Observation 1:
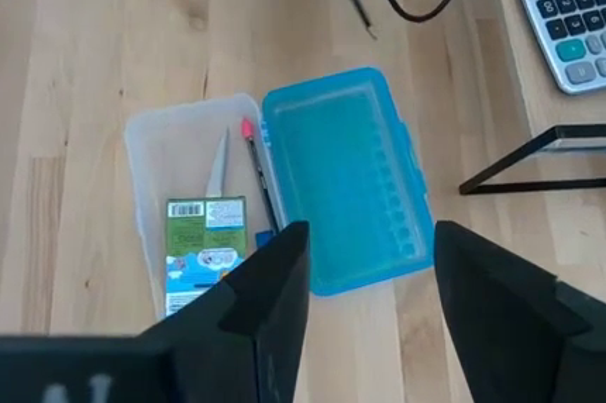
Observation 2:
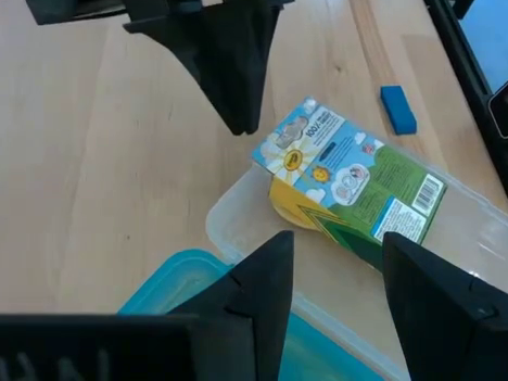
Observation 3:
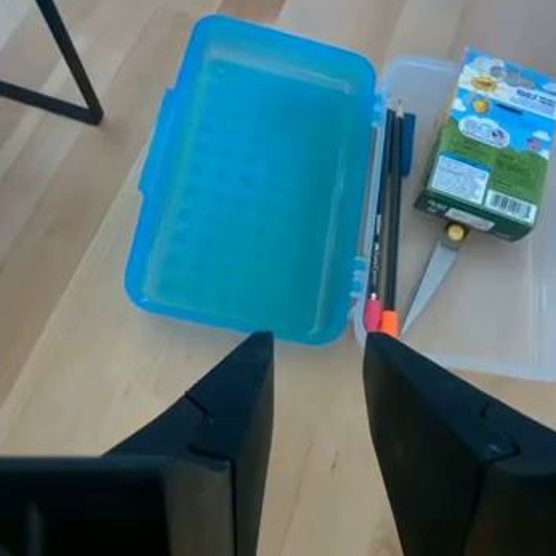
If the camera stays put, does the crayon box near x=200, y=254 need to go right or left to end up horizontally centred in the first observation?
Right

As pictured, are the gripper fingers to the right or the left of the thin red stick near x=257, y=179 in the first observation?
Right

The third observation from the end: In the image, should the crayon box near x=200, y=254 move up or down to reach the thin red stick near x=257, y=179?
Up

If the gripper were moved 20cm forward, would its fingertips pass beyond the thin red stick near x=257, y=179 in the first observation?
Nope

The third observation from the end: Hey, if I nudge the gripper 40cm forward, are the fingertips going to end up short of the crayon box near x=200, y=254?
Nope

